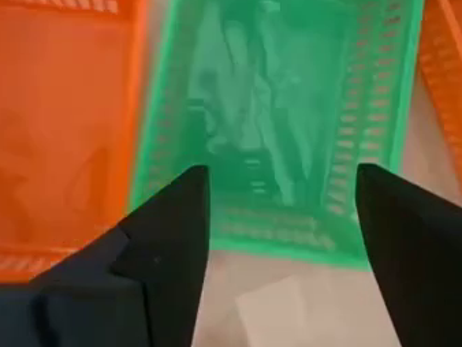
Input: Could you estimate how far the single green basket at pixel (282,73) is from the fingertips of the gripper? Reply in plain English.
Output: Straight-line range from the fingertips to the single green basket at pixel (282,73): 145 mm.
